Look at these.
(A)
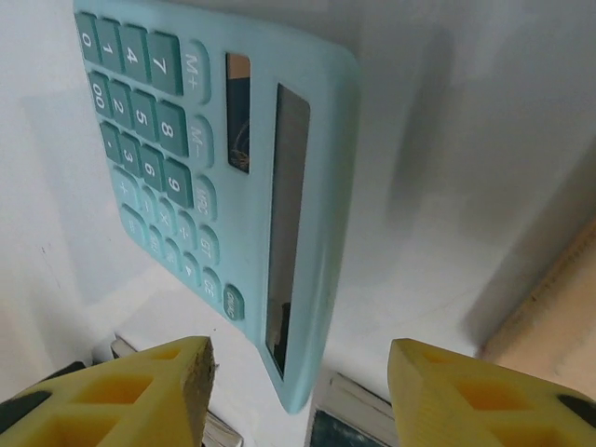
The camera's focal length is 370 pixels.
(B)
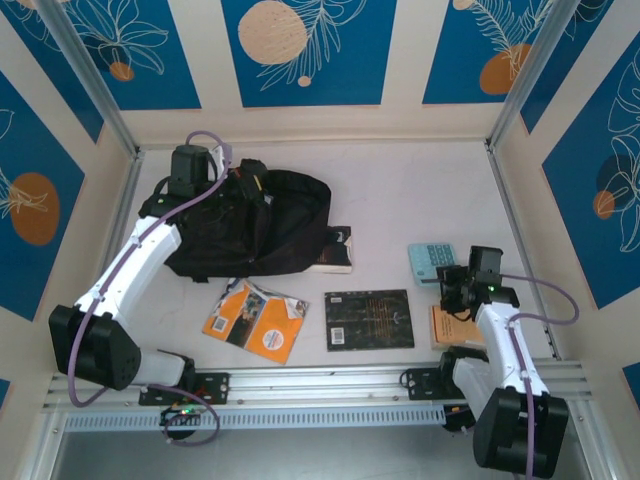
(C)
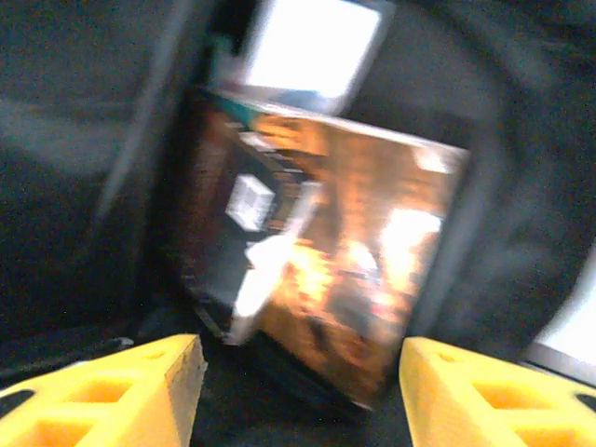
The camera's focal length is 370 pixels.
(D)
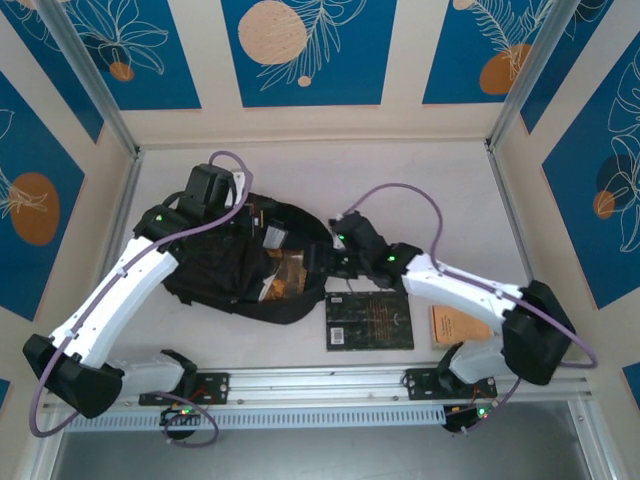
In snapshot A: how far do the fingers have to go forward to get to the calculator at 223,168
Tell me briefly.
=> 1.6 inches forward.
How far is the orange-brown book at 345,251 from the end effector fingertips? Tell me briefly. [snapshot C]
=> 4.7 inches away.
